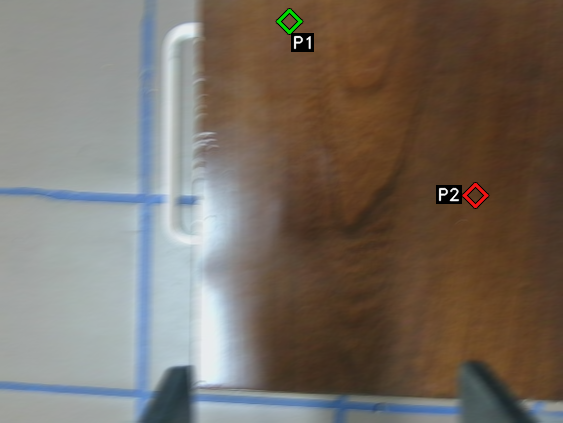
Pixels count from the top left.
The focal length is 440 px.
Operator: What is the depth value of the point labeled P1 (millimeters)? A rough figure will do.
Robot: 273 mm
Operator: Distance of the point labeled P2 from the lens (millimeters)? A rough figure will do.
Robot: 284 mm
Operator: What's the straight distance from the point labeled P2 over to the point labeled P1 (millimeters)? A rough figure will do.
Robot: 163 mm
